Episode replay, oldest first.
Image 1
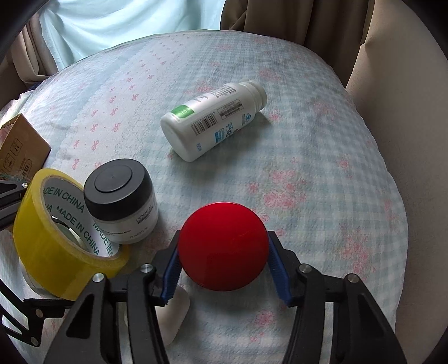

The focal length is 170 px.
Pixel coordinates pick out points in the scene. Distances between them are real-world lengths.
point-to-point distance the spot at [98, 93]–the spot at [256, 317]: 16.0 inches
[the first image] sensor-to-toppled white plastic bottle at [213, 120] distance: 5.2 inches
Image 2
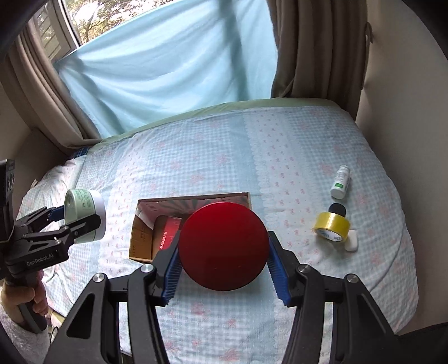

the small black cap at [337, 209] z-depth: 15.3 inches
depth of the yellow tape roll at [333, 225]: 13.2 inches
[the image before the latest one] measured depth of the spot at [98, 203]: 3.4 inches
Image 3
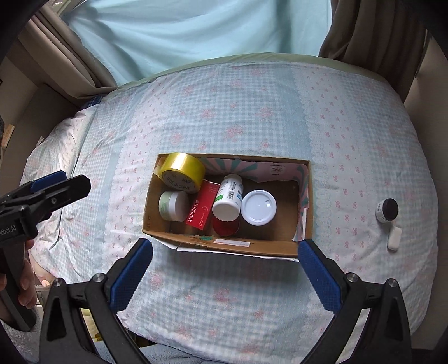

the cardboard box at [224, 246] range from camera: 11.0 inches
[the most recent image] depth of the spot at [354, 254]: 11.5 inches
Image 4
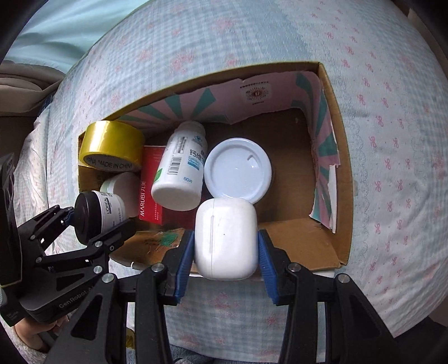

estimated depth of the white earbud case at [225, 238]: 4.2 inches
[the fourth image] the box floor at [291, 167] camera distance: 7.7 inches
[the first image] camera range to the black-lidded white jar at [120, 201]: 3.6 inches
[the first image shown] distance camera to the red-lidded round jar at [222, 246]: 3.4 inches
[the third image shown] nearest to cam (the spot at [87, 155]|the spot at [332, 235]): the spot at [332, 235]
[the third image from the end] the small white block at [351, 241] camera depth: 14.2 inches
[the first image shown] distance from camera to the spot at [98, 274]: 2.5 inches
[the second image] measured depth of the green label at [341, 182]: 16.5 inches
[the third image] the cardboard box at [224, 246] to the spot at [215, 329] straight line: 9.1 inches
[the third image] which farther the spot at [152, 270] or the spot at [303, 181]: the spot at [152, 270]
